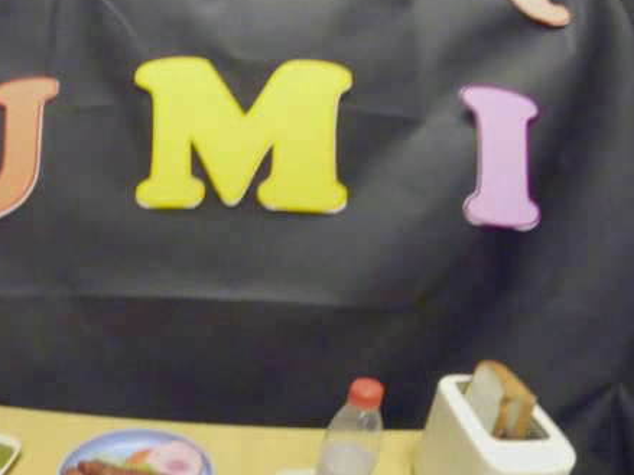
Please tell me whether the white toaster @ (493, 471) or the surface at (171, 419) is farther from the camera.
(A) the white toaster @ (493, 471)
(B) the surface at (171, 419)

B

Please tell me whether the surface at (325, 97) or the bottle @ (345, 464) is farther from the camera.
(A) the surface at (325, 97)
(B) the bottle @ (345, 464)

A

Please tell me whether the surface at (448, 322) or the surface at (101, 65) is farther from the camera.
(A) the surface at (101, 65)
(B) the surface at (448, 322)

B

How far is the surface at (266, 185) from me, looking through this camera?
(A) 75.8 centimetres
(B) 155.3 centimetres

A

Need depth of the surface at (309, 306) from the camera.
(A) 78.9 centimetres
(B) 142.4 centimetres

A

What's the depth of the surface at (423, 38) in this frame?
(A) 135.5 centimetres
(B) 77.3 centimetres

B

